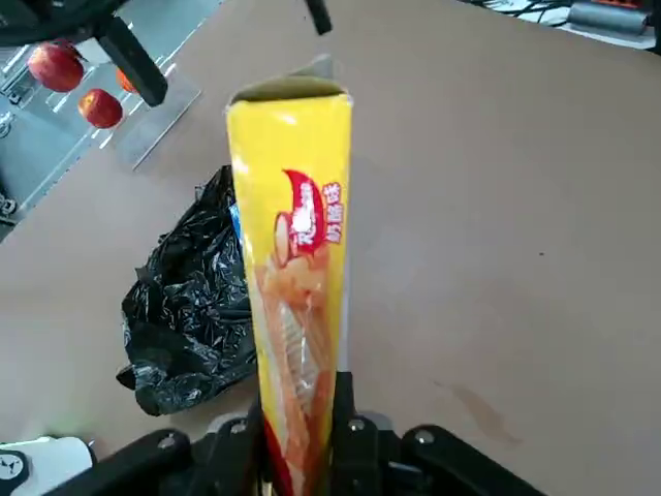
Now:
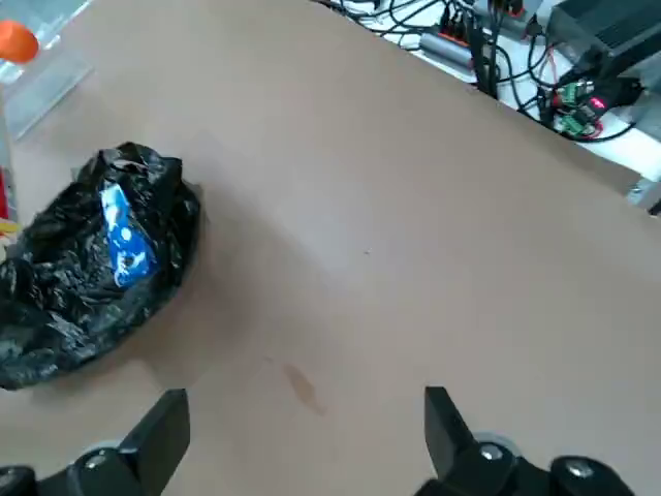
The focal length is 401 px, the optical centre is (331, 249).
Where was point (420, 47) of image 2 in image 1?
[569, 20]
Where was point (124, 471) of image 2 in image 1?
on the gripper
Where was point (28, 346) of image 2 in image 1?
[170, 370]
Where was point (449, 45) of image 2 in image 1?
[614, 12]
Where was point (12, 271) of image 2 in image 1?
[145, 293]
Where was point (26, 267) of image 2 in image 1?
[157, 288]
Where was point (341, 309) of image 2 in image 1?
[518, 322]
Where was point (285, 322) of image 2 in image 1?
[449, 339]
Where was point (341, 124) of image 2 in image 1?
[483, 116]
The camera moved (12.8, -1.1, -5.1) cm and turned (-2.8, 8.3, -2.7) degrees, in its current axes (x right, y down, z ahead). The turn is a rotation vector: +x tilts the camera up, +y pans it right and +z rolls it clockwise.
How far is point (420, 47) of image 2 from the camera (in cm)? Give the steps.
Match in image 1: (569, 20)
Lens distortion: small
Without the rotation = (569, 20) rotated by (2.8, -8.3, 2.7) degrees = (512, 21)
Shift in x = 512 - 420 = 92 px
Pixels from centre = 512 - 331 = 181 px
Depth = (focal length * move right - pixels from centre * move ahead) / shift = (401 * 12.8 - 181 * (-5.1)) / 92 = (5132.8 - (-923.1)) / 92 = 6055.9 / 92 = 65.8 cm
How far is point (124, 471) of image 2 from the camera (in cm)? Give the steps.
Match in image 1: it moves with the camera, so can't triangulate
Estimated depth: about 9.9 cm
